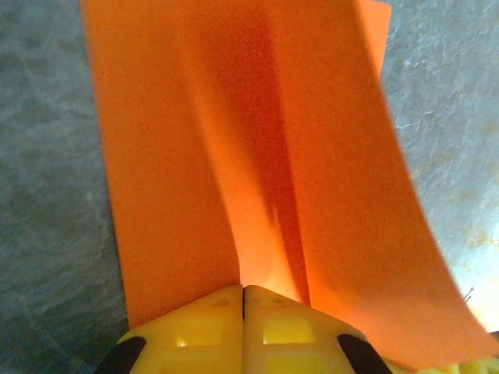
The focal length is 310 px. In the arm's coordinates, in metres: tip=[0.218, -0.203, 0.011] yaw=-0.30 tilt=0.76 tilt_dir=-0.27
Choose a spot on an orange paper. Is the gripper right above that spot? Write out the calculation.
Orange paper: at (255, 167)
Spot straight below the gripper: (244, 297)
Offset right in the picture ≈ 0.007 m
Offset up in the picture ≈ 0.042 m
Picture right, in the arm's axes = (cos(yaw), sin(yaw)) = (cos(-0.30), sin(-0.30)) = (0.955, -0.296)
Picture up, in the arm's axes = (-sin(yaw), cos(yaw)) = (0.296, 0.955)
Move = offset right · picture right + offset up · picture up = 0.007 · (0.955, -0.296) + 0.042 · (0.296, 0.955) = (0.019, 0.038) m
New position = tip + move = (0.218, -0.203) + (0.019, 0.038) = (0.237, -0.165) m
Distance to move = √(0.019² + 0.038²) = 0.042 m
Lined up (within 0.02 m)? 0.042 ≥ 0.02, so no
